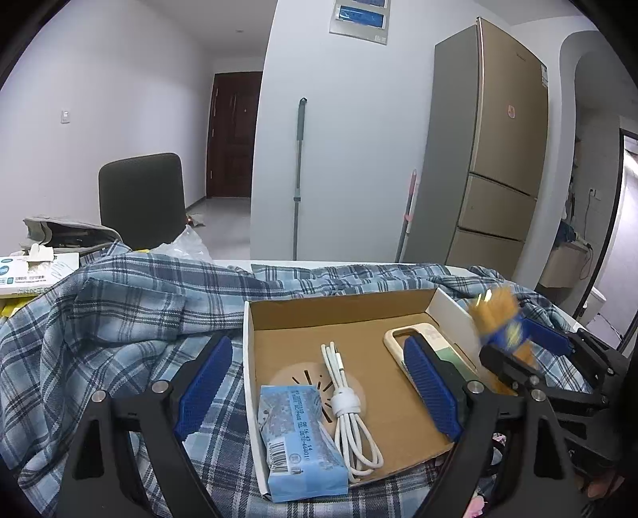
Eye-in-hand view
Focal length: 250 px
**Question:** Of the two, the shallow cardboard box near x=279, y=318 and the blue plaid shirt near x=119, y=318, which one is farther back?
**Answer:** the shallow cardboard box

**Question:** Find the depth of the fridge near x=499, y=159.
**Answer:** 77.4 centimetres

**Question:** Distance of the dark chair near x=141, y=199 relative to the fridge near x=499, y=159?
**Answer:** 145.4 centimetres

